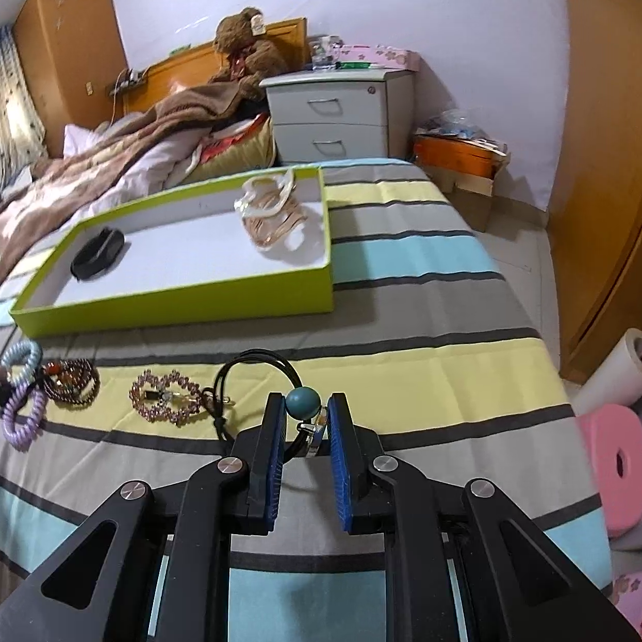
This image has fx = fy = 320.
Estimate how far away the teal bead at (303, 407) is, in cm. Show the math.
Physical span ≈ 1.3 cm
Opposite edges: (300, 387), (305, 420)
Span in the image = √((305 - 300)² + (420 - 387)²) = 33 px
Depth = focal length · physical span / span in the image = 320 · 1.3 / 33 = 12.6 cm
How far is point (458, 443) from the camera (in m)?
0.121
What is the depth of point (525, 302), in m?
0.787
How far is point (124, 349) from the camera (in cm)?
18.5
